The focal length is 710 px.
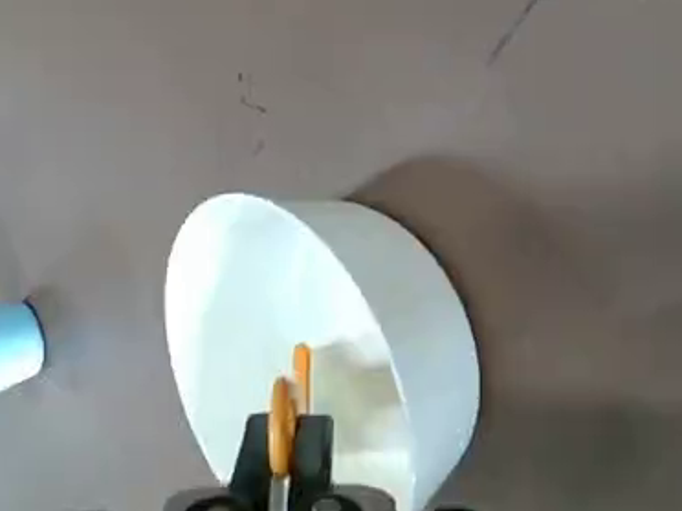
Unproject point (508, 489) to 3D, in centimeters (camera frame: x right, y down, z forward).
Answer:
(5.1, 7.1, 22.2)

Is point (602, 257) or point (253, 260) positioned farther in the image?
point (253, 260)

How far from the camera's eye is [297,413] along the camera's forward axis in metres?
0.155

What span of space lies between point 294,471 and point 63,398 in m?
0.432

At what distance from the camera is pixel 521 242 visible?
0.196 meters

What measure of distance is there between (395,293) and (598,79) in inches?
2.90

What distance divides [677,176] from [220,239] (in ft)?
0.464

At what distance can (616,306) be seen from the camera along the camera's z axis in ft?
0.591

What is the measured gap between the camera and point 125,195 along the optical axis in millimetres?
367

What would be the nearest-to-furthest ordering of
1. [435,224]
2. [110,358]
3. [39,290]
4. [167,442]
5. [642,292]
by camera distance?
1. [642,292]
2. [435,224]
3. [167,442]
4. [110,358]
5. [39,290]

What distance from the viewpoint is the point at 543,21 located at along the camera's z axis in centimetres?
17.4

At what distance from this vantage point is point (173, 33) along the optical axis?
0.300 m

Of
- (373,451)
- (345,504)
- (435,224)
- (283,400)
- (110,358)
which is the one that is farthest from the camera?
(110,358)

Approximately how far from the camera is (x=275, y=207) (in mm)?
197

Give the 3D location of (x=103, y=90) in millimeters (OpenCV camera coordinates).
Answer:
(-123, -86, 360)

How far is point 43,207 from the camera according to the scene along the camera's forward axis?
0.460 meters

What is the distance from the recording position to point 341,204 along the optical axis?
223 millimetres

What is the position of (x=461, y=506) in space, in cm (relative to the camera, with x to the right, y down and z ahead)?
(3.9, 8.1, 23.8)

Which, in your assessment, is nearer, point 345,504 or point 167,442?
point 345,504

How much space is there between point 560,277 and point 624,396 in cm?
3.4

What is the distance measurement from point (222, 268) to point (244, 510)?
144 mm

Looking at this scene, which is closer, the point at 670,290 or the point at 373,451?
the point at 670,290
